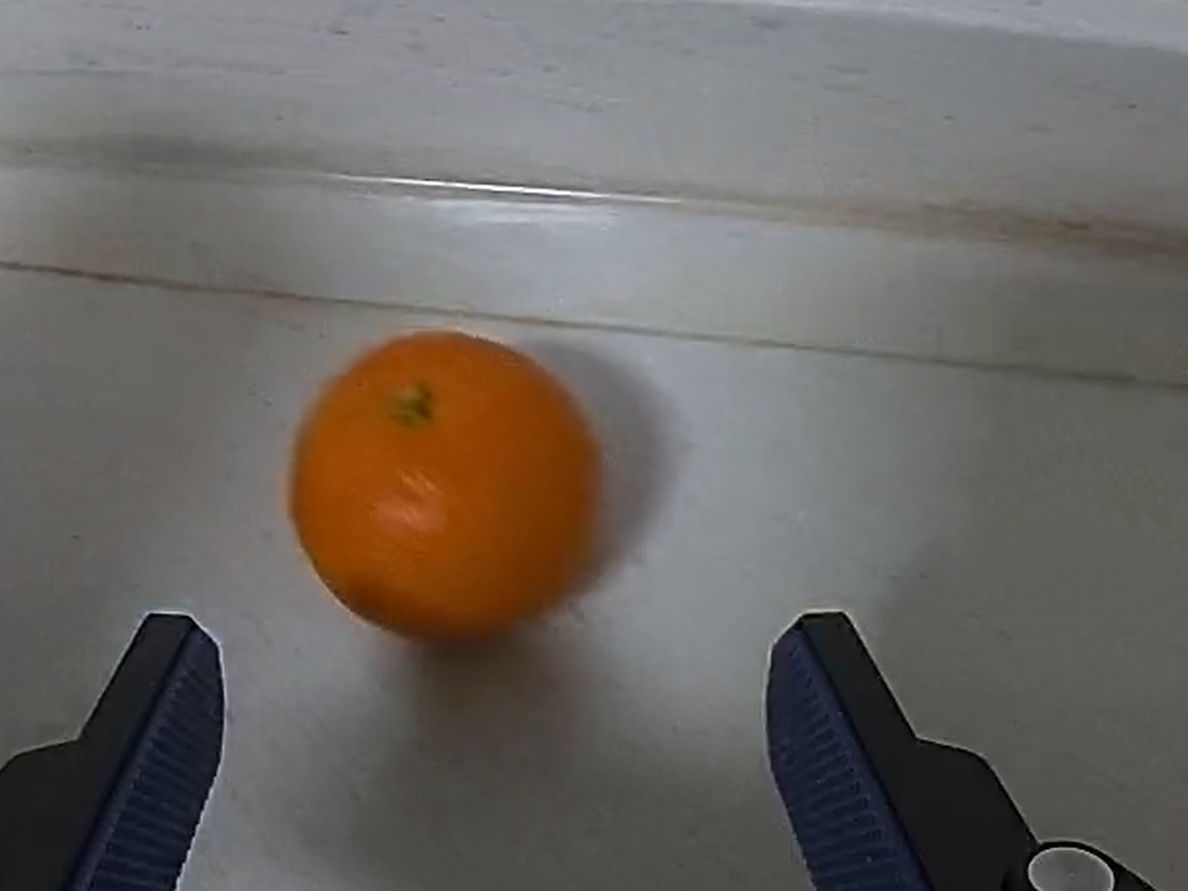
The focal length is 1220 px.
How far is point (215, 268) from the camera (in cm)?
21.5
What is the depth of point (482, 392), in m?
0.153
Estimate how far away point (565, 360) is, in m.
0.194
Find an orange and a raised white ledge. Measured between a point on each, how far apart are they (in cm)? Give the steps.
Orange: at (449, 510), depth ≈ 14.8 cm
Raised white ledge: at (675, 63), depth ≈ 19.1 cm
Offset in the image plane ≈ 7.3 cm
Depth offset = 19.1 − 14.8 = 4.3 cm
Distance = √(offset in the image plane² + depth offset²) = √(7.3² + 4.3²) = 8.5 cm
